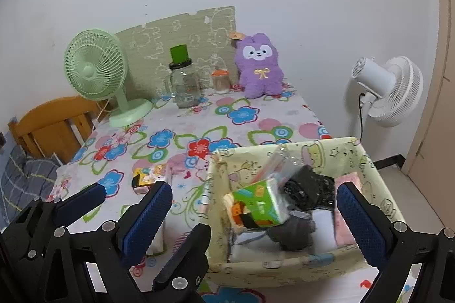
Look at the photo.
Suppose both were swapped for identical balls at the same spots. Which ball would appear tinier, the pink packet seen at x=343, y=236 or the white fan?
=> the white fan
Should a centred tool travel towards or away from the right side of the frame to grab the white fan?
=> towards
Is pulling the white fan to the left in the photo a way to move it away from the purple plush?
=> no
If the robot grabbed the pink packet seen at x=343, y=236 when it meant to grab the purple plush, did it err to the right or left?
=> right
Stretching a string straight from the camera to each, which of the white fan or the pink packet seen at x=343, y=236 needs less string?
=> the pink packet
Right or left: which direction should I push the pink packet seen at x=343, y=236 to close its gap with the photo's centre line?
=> left
